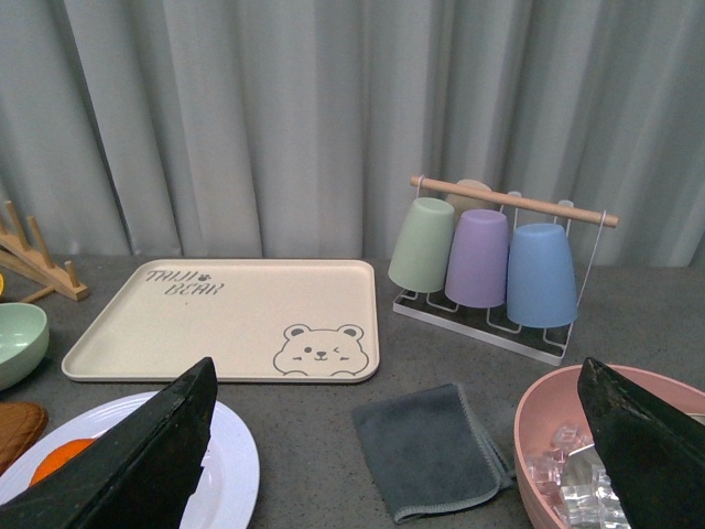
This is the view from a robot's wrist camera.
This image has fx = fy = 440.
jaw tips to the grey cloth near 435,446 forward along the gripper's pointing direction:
8 in
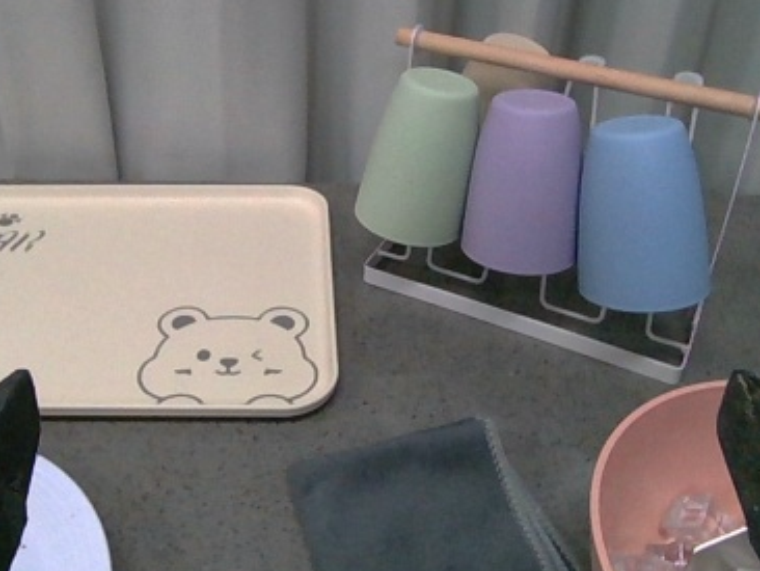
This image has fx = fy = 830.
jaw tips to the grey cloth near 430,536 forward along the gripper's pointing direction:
8 in
